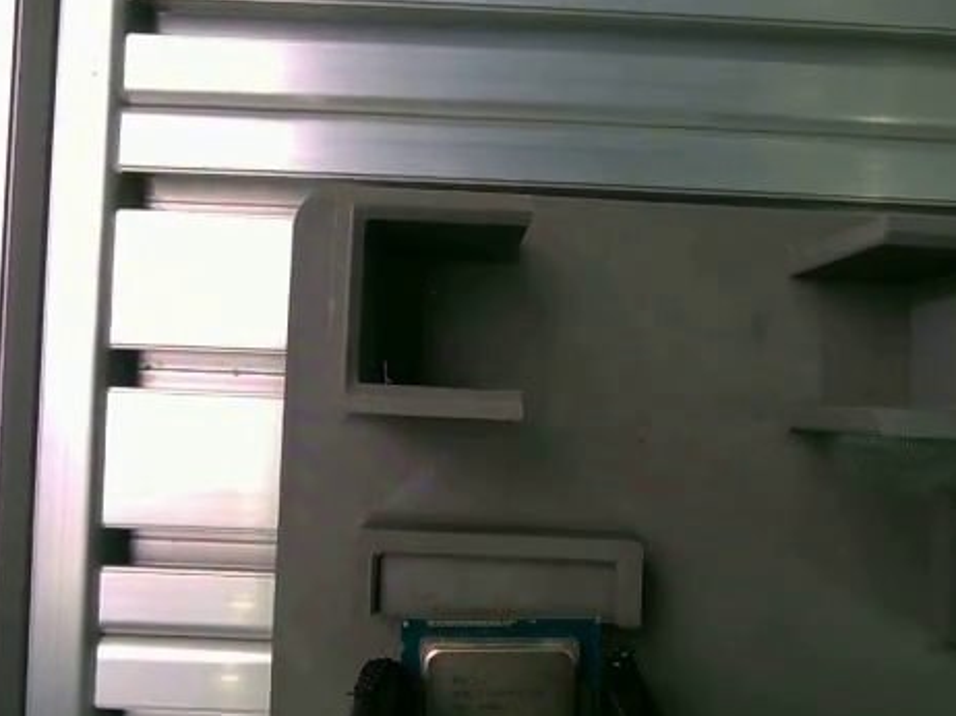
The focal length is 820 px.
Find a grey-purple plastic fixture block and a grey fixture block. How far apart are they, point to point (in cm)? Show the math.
Grey-purple plastic fixture block: at (942, 313), depth: about 16.4 cm
Grey fixture block: at (423, 572), depth: about 16.6 cm
Offset across the image: about 11.8 cm
Depth offset = 16.6 - 16.4 = 0.2 cm
Total distance = sqrt(offset across the image^2 + depth offset^2) = sqrt(11.8^2 + 0.2^2) = 11.8 cm
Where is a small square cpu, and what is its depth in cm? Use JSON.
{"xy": [505, 685], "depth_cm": 14.6}
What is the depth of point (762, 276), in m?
0.178
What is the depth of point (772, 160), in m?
0.185
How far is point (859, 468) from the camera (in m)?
0.177
